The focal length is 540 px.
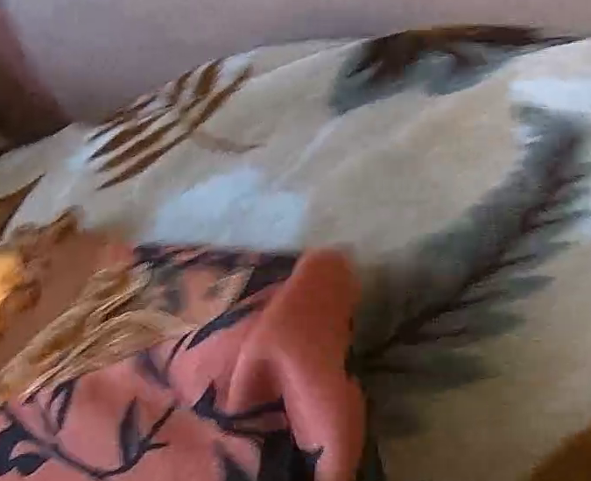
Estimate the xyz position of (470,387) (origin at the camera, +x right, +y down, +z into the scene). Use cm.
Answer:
(4.8, 4.0, 13.8)

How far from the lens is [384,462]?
132mm

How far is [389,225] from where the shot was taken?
0.608 ft

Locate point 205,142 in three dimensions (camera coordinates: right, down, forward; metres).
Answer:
(-0.043, -0.048, 0.254)

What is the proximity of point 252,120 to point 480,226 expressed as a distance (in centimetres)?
12.7

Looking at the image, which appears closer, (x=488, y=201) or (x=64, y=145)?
(x=488, y=201)

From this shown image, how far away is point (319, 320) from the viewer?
120 millimetres

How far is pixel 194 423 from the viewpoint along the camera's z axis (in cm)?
13.3

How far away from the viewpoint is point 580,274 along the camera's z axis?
0.15 meters

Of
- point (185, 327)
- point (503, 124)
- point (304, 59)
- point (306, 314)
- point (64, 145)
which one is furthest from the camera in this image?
point (64, 145)

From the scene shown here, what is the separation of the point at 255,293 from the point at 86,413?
64mm

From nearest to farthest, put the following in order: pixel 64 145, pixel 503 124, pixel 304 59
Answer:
pixel 503 124, pixel 304 59, pixel 64 145

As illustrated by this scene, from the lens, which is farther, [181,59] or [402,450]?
[181,59]

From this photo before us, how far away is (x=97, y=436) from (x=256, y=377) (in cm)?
6.2

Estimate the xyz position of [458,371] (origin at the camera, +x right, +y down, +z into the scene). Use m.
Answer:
(0.046, 0.036, 0.142)

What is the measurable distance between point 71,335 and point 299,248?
0.09m

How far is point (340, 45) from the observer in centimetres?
28.3

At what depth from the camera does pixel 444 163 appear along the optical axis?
0.20 meters

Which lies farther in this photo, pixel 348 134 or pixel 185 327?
pixel 348 134

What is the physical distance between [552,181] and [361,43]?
14.1 cm

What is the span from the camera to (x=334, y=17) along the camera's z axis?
29.0cm

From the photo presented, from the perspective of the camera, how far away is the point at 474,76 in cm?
23.6

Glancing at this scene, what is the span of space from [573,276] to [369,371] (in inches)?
2.73
